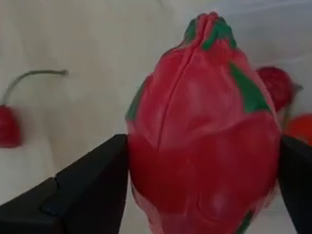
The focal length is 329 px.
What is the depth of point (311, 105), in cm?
18.0
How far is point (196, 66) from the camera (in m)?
0.09
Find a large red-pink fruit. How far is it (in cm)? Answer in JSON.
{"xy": [203, 183], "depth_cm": 8.5}
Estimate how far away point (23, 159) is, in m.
0.19
